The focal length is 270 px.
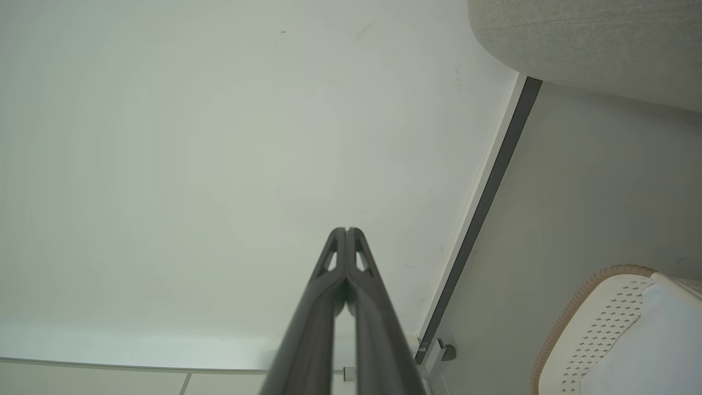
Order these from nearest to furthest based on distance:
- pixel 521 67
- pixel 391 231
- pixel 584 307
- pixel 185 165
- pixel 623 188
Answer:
1. pixel 521 67
2. pixel 584 307
3. pixel 623 188
4. pixel 185 165
5. pixel 391 231

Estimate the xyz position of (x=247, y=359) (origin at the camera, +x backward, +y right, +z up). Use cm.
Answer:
(-112.7, -43.7, -59.9)

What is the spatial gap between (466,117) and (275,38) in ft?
1.522

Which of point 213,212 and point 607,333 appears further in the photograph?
point 213,212

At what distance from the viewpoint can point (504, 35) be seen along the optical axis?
0.924 ft

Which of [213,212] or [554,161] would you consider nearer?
[554,161]

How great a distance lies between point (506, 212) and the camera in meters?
0.725

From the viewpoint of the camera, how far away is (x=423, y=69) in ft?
1.924

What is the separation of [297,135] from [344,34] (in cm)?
23.7

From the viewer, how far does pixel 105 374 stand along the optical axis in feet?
3.301

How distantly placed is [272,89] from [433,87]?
36.2cm

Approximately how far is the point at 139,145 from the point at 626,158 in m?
0.998

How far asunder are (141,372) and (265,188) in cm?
97.8

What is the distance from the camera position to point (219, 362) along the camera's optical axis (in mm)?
1127

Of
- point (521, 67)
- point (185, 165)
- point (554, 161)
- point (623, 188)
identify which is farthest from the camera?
point (185, 165)

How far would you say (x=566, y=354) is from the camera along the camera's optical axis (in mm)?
401

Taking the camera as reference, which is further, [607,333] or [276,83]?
[276,83]

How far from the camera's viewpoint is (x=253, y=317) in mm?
989

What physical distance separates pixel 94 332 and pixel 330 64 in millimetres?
1284

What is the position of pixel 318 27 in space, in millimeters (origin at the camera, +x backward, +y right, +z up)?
(-532, -63, 383)

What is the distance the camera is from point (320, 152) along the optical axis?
2.216 ft

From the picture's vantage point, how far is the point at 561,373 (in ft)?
1.355

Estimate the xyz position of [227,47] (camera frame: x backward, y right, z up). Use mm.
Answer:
(-541, -251, 349)
